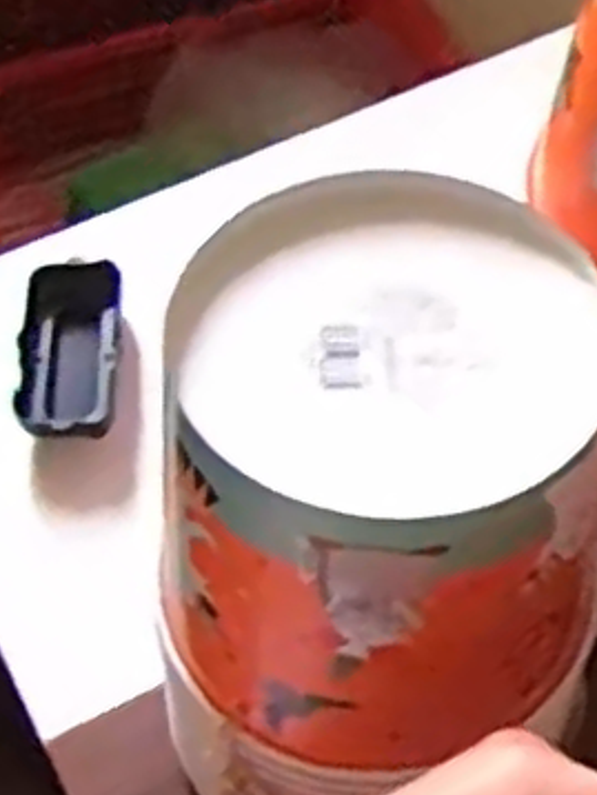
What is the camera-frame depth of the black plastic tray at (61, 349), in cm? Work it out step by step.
Opposite edges: (74, 261), (62, 437)
Physical span parallel to the image plane ~ 9.4 cm
Span in the image = sqrt((74 - 62)**2 + (437 - 261)**2) = 176 px
Focal length ~ 1290 px
Distance = focal length * physical span / span in the image = 1290 * 9.4 / 176 = 68.9 cm
